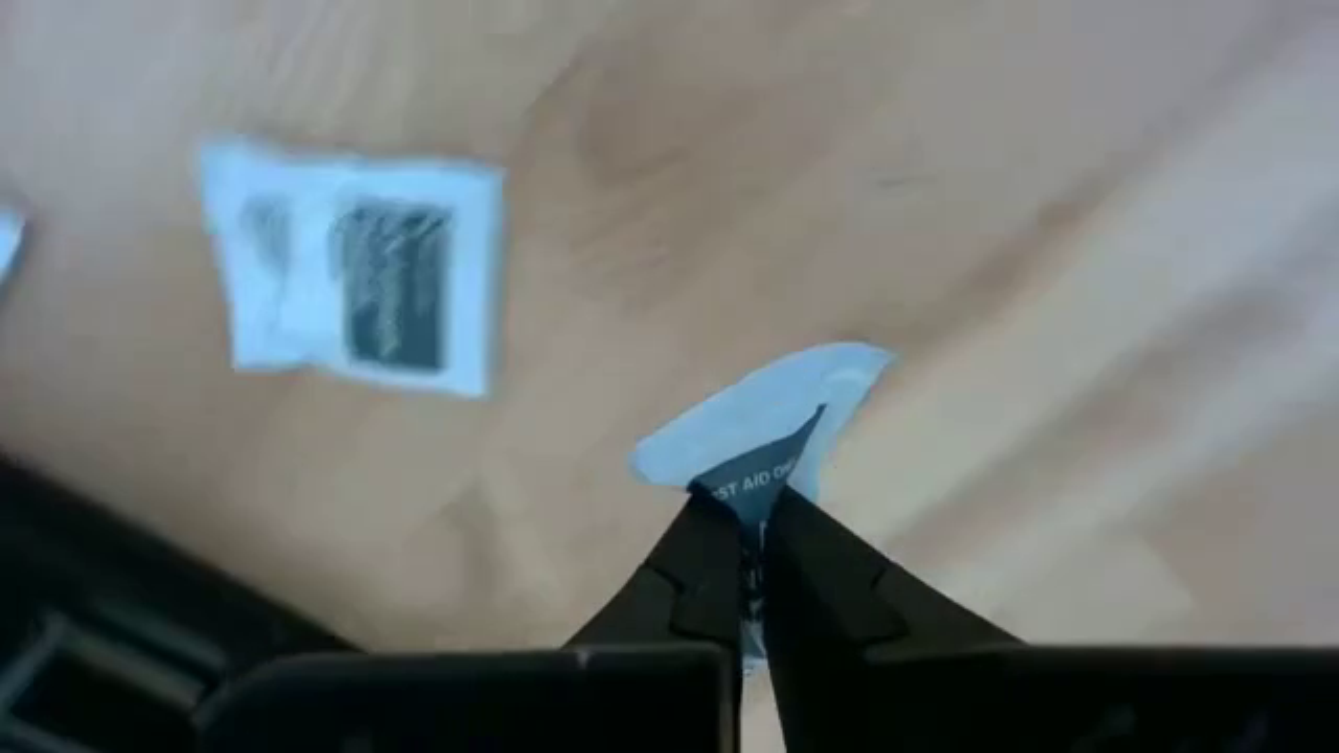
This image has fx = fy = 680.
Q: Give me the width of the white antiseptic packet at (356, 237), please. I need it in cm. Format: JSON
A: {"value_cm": 5.8}
